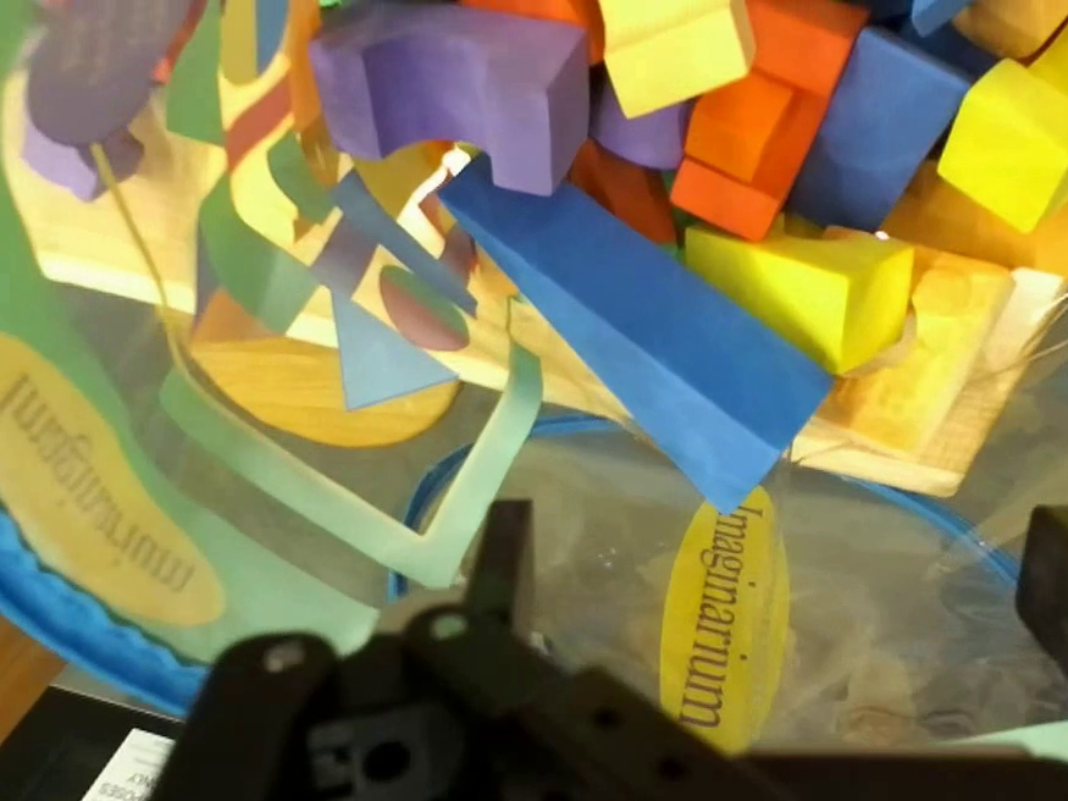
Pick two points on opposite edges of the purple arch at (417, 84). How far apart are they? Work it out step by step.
Physical size ~ 8.3 cm
Endpoints: (313, 67), (588, 114)
Size in the image = sqrt((588 - 313)**2 + (114 - 67)**2) = 279 px
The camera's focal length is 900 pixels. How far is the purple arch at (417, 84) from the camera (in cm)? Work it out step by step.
Depth = focal length * physical size / size in the image = 900 * 8.3 / 279 = 26.8 cm
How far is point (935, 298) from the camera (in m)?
0.309
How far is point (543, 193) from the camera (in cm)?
28.7
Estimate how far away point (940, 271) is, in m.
0.307
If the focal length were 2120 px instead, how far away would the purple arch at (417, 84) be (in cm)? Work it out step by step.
Depth = focal length * physical size / size in the image = 2120 * 8.3 / 279 = 63.1 cm
